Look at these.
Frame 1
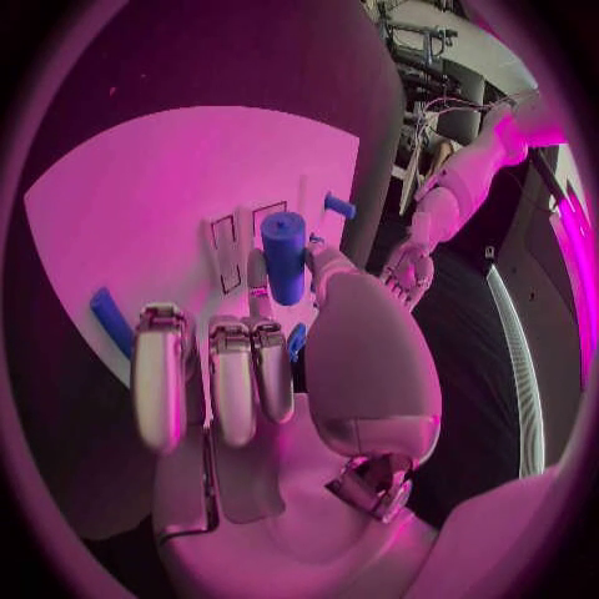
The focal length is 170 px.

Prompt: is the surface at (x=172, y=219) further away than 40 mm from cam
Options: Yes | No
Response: Yes

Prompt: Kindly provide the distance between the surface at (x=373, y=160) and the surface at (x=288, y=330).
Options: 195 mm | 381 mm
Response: 381 mm

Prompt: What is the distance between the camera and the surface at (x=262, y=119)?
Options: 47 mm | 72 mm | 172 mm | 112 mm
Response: 112 mm

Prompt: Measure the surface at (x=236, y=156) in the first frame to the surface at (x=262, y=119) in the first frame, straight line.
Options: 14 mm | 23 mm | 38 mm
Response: 38 mm

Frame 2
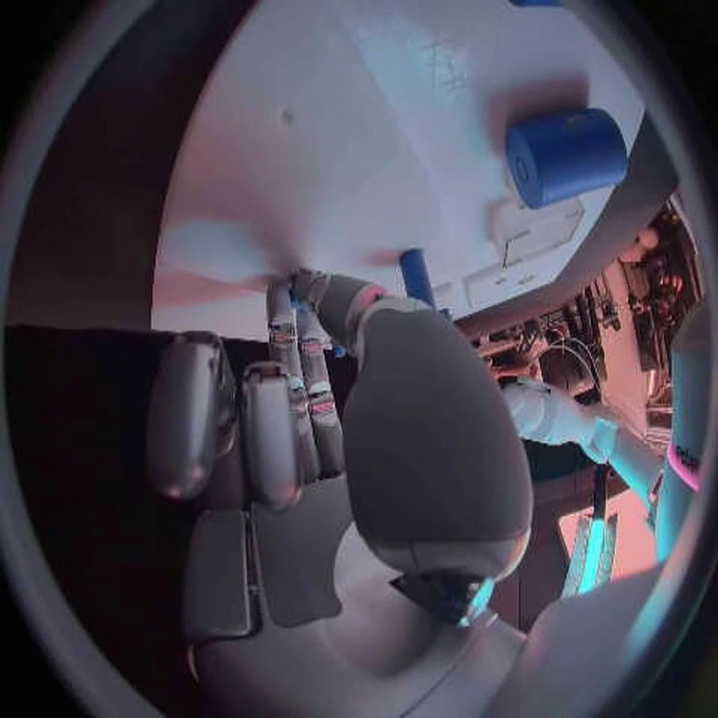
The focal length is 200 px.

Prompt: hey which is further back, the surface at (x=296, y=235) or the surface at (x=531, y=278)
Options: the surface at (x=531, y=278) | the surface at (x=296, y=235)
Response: the surface at (x=531, y=278)

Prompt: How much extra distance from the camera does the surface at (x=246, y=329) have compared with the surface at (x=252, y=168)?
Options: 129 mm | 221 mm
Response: 129 mm

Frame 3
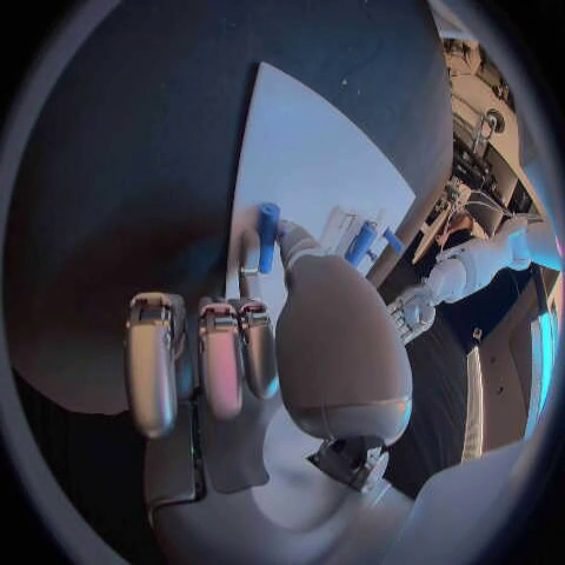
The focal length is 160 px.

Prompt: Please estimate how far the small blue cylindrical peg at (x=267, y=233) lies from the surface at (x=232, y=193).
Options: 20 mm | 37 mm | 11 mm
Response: 37 mm

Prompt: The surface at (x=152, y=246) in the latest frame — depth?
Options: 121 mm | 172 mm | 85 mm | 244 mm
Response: 85 mm

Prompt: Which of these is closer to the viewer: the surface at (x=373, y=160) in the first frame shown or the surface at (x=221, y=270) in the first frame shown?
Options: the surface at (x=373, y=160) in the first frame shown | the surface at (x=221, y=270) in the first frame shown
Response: the surface at (x=221, y=270) in the first frame shown

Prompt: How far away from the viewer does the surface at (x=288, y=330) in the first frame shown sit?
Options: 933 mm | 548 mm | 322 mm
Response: 322 mm

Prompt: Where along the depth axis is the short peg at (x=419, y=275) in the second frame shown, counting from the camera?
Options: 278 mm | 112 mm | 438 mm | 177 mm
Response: 112 mm

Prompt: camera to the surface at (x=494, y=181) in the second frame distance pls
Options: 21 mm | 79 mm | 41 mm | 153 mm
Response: 79 mm

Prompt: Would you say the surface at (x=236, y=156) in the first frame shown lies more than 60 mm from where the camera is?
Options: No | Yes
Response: Yes

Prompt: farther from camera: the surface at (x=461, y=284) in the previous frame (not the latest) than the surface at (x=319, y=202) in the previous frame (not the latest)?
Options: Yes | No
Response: Yes

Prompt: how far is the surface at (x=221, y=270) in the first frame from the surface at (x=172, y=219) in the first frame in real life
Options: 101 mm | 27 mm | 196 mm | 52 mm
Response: 52 mm

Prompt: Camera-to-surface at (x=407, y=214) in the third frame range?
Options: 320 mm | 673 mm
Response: 320 mm

